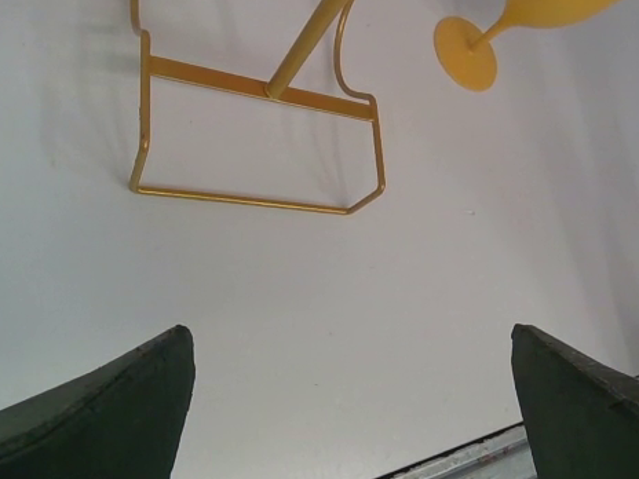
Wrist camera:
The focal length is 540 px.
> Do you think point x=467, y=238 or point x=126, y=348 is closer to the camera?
point x=126, y=348
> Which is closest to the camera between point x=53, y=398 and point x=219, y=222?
point x=53, y=398
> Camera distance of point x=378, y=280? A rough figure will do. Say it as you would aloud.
fifteen inches
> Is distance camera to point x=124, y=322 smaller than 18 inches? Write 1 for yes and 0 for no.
1
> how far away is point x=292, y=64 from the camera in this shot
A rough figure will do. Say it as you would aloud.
twelve inches
